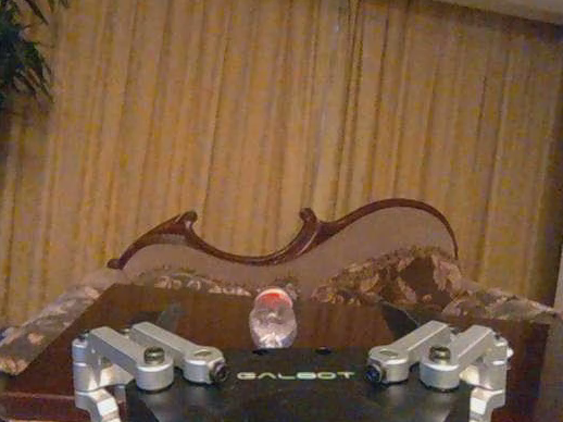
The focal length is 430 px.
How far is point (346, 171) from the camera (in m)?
2.627
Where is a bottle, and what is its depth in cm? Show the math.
Location: (273, 315)
Edges: (249, 323), (294, 314)
Apparent size = √((294 − 249)² + (323 − 314)²) = 46 px
True size ≈ 6.5 cm
Distance = focal length × true size / apparent size = 430 × 6.5 / 46 = 60.8 cm
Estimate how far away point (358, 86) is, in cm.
262.3
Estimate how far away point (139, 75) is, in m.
2.435
